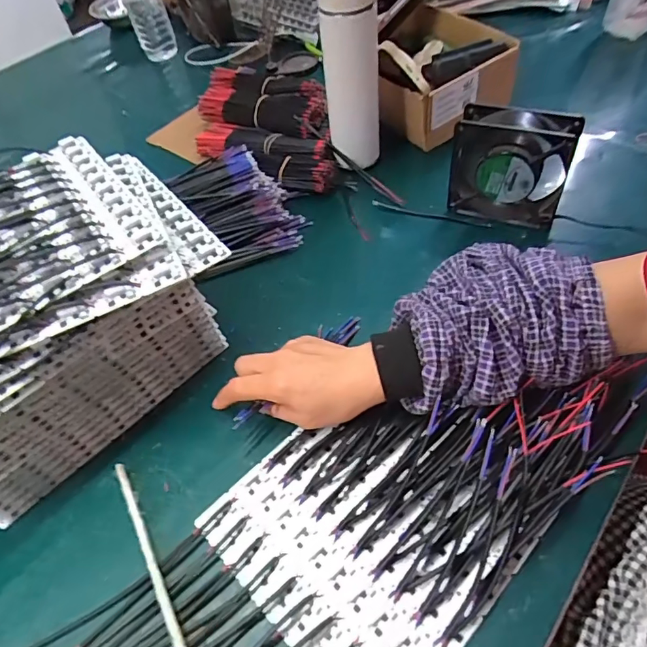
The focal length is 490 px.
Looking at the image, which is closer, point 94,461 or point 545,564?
point 545,564

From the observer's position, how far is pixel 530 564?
0.34 meters

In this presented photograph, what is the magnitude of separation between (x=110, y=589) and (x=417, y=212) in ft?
1.60

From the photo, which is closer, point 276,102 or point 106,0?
point 276,102

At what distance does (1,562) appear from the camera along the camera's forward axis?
0.38m

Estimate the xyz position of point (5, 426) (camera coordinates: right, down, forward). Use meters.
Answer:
(-0.236, 0.077, 0.361)

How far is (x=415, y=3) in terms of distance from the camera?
2.290 feet

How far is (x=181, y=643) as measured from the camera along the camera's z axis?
1.074 ft

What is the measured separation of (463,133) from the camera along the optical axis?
1.639 feet

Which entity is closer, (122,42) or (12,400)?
(12,400)

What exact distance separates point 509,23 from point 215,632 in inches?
39.86

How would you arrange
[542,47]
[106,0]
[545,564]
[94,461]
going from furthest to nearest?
[106,0] > [542,47] > [94,461] > [545,564]

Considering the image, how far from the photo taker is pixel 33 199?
16.01 inches

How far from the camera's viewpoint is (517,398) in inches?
15.01

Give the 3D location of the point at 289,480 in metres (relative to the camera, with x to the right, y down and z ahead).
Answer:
(-0.028, 0.130, 0.402)

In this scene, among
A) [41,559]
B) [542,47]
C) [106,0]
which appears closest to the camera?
[41,559]

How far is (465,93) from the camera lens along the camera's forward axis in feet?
2.02

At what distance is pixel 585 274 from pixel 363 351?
182 mm

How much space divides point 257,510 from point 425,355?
0.597 ft

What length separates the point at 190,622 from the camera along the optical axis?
0.35 metres

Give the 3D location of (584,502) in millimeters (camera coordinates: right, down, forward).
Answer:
(194, 133, 361)

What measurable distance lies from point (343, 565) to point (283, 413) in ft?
0.42

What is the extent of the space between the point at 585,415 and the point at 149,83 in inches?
37.56
